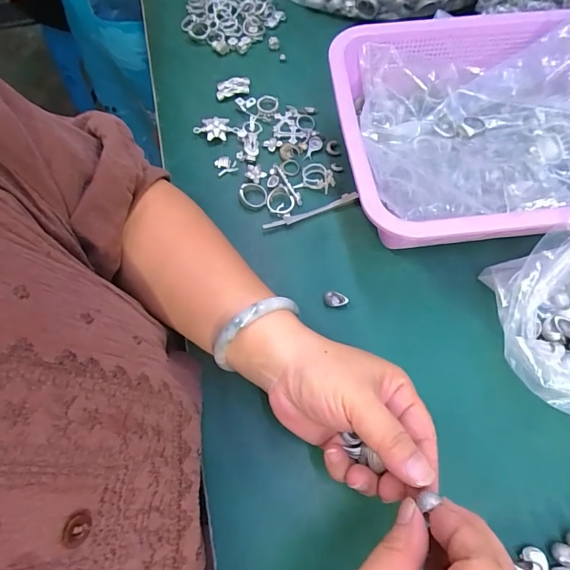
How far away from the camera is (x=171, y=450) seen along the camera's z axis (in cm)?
23.0

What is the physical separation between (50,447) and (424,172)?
32.7 centimetres

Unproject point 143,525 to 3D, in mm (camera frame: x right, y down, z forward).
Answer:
(-70, 118, 201)

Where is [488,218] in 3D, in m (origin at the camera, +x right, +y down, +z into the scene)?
(0.145, -0.047, 0.291)

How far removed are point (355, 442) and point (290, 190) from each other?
0.237 m

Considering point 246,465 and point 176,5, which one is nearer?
point 246,465

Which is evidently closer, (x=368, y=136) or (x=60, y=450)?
(x=60, y=450)

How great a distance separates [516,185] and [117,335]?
13.35 inches

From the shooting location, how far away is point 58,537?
17.0 centimetres

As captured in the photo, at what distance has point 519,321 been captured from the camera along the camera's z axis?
287mm

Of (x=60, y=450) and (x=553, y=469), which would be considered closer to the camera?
(x=60, y=450)

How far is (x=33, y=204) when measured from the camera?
0.221 m

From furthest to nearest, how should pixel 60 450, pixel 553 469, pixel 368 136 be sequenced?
pixel 368 136 > pixel 553 469 > pixel 60 450

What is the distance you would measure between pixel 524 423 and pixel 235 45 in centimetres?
48.1

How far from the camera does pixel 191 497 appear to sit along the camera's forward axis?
0.231 metres

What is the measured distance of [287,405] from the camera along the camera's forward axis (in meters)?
0.254

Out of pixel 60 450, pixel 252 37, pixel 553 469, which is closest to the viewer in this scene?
pixel 60 450

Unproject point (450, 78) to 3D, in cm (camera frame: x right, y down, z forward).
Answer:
(16.0, -19.9, 39.4)

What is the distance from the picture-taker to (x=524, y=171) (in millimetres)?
350

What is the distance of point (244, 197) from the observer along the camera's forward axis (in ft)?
1.277

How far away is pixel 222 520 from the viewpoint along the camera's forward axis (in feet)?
0.971

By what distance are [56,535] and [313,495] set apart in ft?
0.602

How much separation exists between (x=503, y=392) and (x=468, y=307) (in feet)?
0.242
